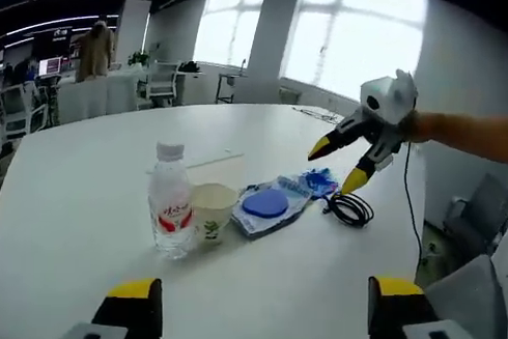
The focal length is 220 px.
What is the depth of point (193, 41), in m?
3.841
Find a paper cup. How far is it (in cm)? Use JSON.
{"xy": [214, 199], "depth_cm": 31.5}
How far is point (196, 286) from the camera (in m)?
0.264
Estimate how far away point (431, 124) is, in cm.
28.2
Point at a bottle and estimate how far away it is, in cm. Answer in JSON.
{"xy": [170, 204], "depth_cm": 23.9}
